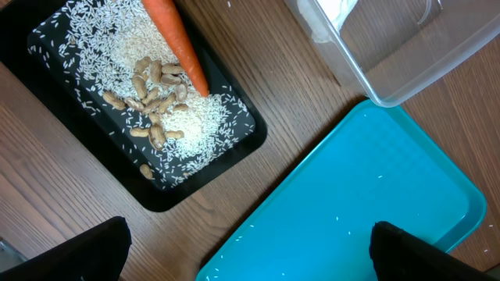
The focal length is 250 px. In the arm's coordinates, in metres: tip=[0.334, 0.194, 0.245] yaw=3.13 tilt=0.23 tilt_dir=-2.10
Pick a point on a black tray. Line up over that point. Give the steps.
Black tray: pixel (196, 183)
Spot straight below the gripper: (228, 117)
Error right in the picture ≈ -0.045 m
Error up in the picture ≈ -0.091 m
Picture right, in the arm's axes = (cos(yaw), sin(yaw)) = (cos(3.13), sin(3.13)) = (-1.000, 0.012)
Picture up, in the arm's axes = (-sin(yaw), cos(yaw)) = (-0.012, -1.000)
Move = error right · picture right + error up · picture up = -0.045 · (-1.000, 0.012) + (-0.091) · (-0.012, -1.000) = (0.046, 0.090) m
Goal = tip + move = (0.334, 0.194) + (0.046, 0.090) = (0.380, 0.284) m
Length of the move = √(0.046² + 0.090²) = 0.101 m
Lined up already (within 0.02 m)? 0.101 ≥ 0.02, so no
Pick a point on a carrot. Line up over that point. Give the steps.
Carrot: pixel (176, 39)
Spot straight below the gripper: (228, 117)
Error right in the picture ≈ -0.058 m
Error up in the picture ≈ 0.093 m
Picture right, in the arm's axes = (cos(yaw), sin(yaw)) = (cos(3.13), sin(3.13)) = (-1.000, 0.012)
Picture up, in the arm's axes = (-sin(yaw), cos(yaw)) = (-0.012, -1.000)
Move = error right · picture right + error up · picture up = -0.058 · (-1.000, 0.012) + 0.093 · (-0.012, -1.000) = (0.057, -0.094) m
Goal = tip + move = (0.334, 0.194) + (0.057, -0.094) = (0.391, 0.100) m
Length of the move = √(0.057² + (-0.094)²) = 0.110 m
Lined up already (within 0.02 m)? 0.110 ≥ 0.02, so no
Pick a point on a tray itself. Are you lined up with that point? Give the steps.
Tray itself: pixel (367, 196)
Spot straight below the gripper: (228, 117)
Error right in the picture ≈ 0.212 m
Error up in the picture ≈ -0.124 m
Picture right, in the arm's axes = (cos(yaw), sin(yaw)) = (cos(3.13), sin(3.13)) = (-1.000, 0.012)
Picture up, in the arm's axes = (-sin(yaw), cos(yaw)) = (-0.012, -1.000)
Move = error right · picture right + error up · picture up = 0.212 · (-1.000, 0.012) + (-0.124) · (-0.012, -1.000) = (-0.211, 0.127) m
Goal = tip + move = (0.334, 0.194) + (-0.211, 0.127) = (0.123, 0.321) m
Length of the move = √((-0.211)² + 0.127²) = 0.246 m
Lined up (within 0.02 m)? 0.246 ≥ 0.02, so no
